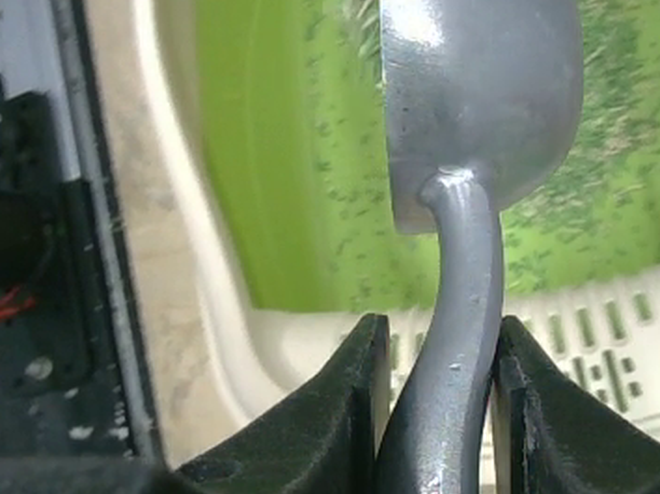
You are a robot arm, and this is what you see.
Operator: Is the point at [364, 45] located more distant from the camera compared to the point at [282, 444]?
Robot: Yes.
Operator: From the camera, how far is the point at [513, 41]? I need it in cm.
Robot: 13.1 centimetres.
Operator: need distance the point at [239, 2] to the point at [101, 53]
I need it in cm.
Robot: 14.3 centimetres.
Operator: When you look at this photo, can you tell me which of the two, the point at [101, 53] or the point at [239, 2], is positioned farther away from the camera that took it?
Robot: The point at [101, 53].
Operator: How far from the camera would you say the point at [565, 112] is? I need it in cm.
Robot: 13.9 centimetres.
